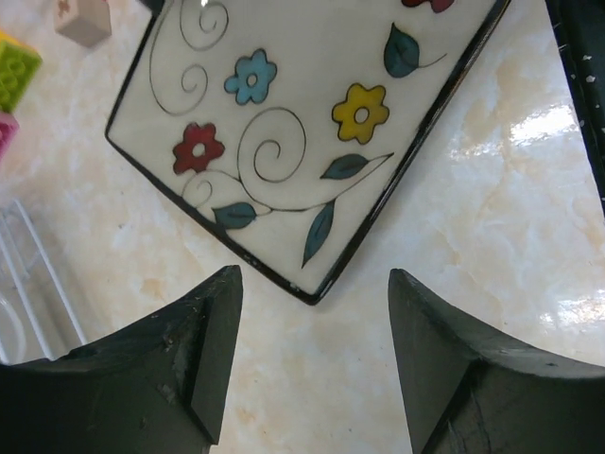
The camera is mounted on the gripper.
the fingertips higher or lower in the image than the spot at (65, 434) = higher
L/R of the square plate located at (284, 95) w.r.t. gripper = left
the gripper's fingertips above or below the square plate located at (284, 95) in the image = below
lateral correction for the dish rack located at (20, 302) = 21.6 cm left
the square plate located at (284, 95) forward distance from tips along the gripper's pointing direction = 13.7 cm
